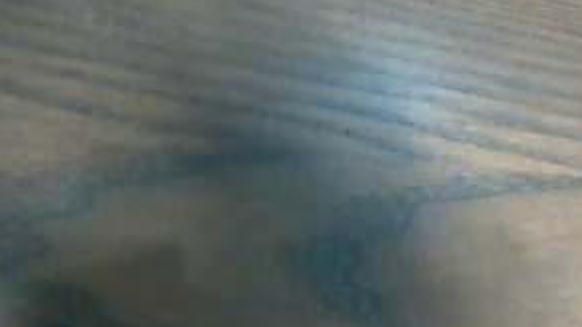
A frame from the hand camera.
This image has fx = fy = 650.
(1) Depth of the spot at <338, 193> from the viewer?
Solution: 19.5 cm
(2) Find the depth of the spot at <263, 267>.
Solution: 18.5 cm
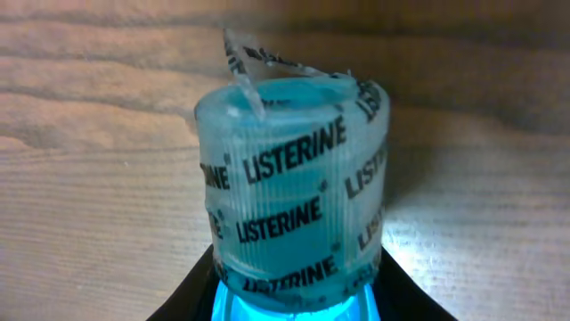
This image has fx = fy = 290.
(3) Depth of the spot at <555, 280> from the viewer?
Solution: 8.9 cm
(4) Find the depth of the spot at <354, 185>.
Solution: 6.0 cm
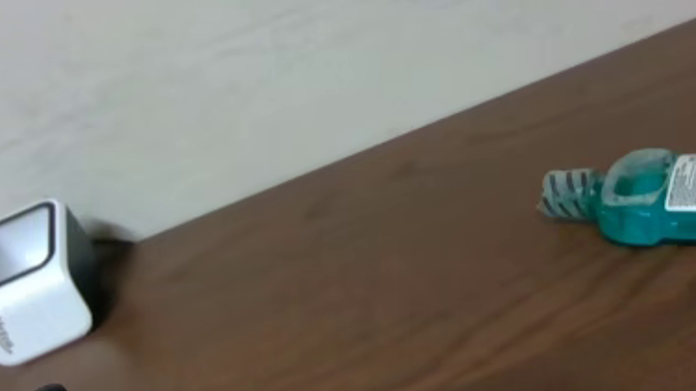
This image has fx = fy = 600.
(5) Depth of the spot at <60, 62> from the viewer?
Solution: 55.2 cm
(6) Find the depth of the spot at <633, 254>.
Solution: 35.6 cm
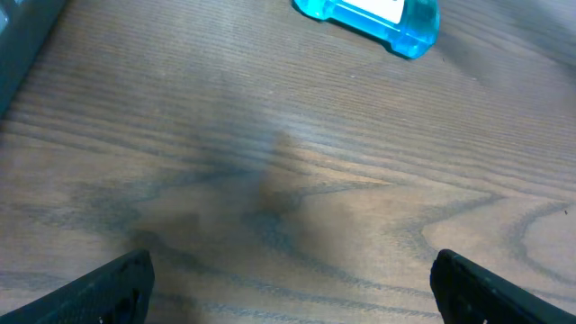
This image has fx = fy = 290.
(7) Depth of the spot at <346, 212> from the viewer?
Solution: 20.5 cm
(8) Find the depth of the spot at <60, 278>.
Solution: 14.6 cm
